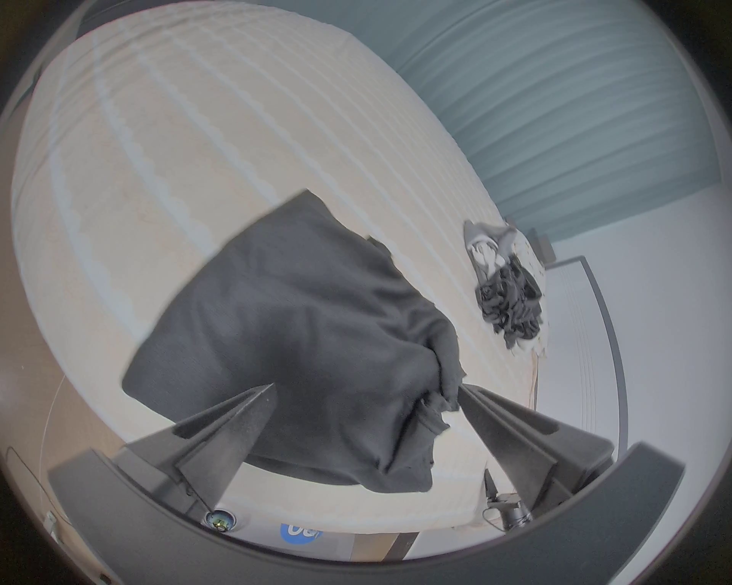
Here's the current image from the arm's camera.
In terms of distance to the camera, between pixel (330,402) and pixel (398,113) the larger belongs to pixel (398,113).
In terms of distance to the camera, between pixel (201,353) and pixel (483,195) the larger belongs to pixel (483,195).
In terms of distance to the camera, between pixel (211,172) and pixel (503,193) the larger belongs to pixel (503,193).
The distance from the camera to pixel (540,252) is 114.7 cm.
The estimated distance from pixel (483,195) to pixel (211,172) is 107.0 cm.
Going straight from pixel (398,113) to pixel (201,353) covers 68.2 cm.
